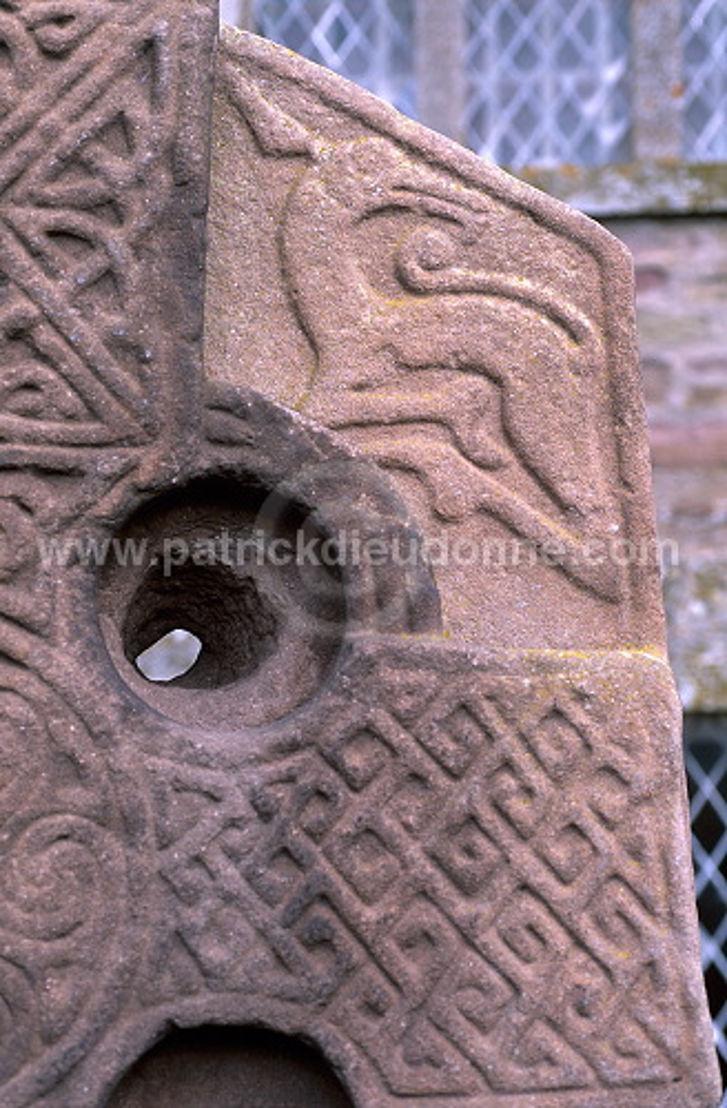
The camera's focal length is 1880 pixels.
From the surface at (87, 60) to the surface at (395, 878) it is 2ft.
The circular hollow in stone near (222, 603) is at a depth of 5ft.
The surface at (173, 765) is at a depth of 4ft.
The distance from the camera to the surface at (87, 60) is 4ft.
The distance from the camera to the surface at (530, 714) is 4ft.
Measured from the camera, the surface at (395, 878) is 4ft away.
